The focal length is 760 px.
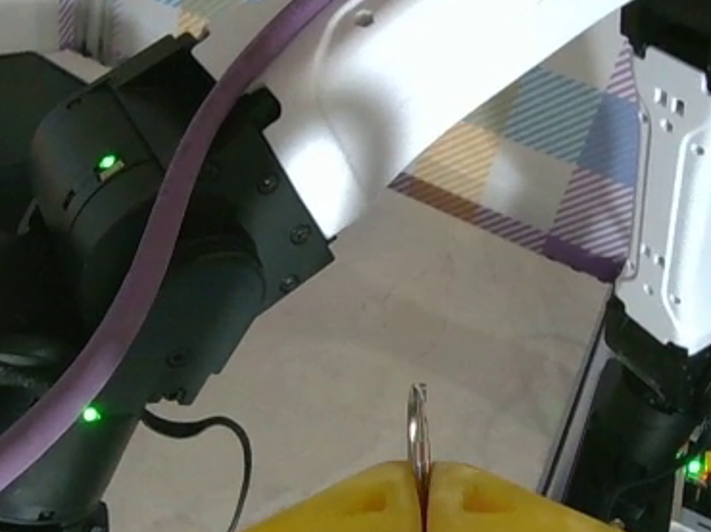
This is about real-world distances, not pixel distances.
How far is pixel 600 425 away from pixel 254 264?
1.341ft

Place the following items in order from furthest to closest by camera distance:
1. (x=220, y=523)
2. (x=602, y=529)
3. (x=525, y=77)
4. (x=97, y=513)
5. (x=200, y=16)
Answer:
(x=200, y=16) → (x=525, y=77) → (x=220, y=523) → (x=97, y=513) → (x=602, y=529)

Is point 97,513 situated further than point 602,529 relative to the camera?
Yes

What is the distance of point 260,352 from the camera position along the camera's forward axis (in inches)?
22.24

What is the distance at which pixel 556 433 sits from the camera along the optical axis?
56.0cm

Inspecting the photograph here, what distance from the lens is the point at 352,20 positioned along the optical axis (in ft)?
0.674

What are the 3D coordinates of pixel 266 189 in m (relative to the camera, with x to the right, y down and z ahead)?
(-0.024, -0.021, 0.205)

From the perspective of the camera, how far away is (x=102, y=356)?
0.560 ft

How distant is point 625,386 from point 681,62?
0.267m

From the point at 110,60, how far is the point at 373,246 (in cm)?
53.0

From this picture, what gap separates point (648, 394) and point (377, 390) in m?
0.190

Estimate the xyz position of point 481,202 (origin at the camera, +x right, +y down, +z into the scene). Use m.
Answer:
(0.148, -0.075, 0.876)

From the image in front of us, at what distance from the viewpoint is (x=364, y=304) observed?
64.0 centimetres

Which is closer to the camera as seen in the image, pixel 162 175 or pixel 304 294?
pixel 162 175

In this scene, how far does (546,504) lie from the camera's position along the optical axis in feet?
0.262

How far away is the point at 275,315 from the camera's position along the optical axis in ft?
1.980

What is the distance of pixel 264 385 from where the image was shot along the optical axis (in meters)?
0.537

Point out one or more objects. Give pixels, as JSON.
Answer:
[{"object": "keyring", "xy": [419, 431]}]
